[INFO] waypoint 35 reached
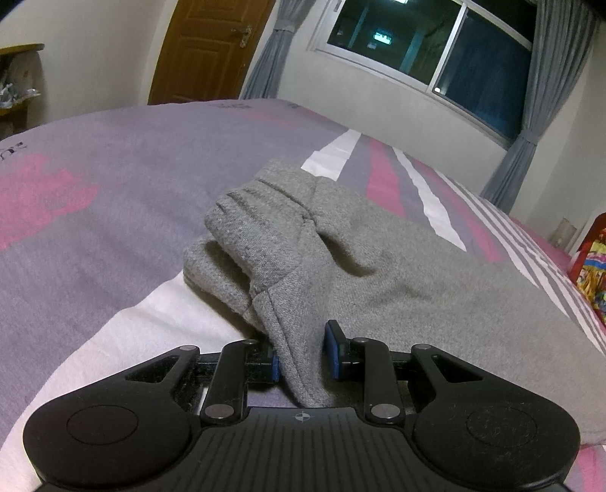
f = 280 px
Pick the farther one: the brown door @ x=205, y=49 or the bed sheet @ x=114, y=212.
The brown door.

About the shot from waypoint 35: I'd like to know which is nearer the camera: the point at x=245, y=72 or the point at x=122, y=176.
The point at x=122, y=176.

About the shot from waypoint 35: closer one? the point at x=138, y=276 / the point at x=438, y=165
The point at x=138, y=276.

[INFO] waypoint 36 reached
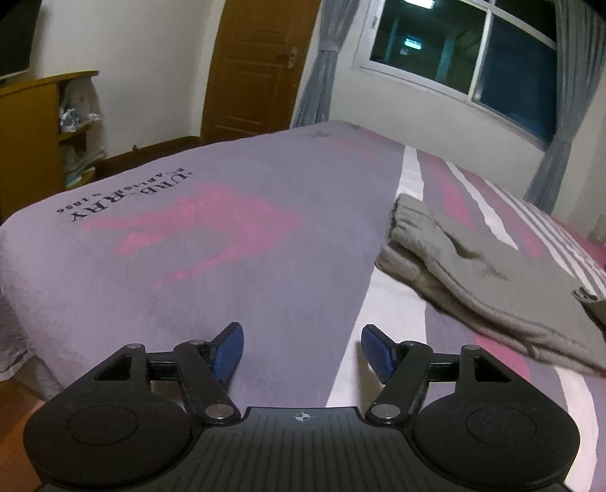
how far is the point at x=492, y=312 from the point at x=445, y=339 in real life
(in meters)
0.06 m.

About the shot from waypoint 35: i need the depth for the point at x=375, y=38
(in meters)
1.42 m.

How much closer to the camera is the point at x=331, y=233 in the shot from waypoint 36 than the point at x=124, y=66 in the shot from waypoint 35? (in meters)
1.15 m.

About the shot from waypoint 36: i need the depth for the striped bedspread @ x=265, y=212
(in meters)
0.27 m.

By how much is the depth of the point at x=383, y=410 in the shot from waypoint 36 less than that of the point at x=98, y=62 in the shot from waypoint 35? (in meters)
1.10 m.

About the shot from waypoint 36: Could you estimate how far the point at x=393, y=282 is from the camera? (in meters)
0.23 m.

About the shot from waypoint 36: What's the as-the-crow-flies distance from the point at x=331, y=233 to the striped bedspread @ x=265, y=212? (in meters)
0.07 m.

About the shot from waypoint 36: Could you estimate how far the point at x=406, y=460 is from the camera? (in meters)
0.04 m.

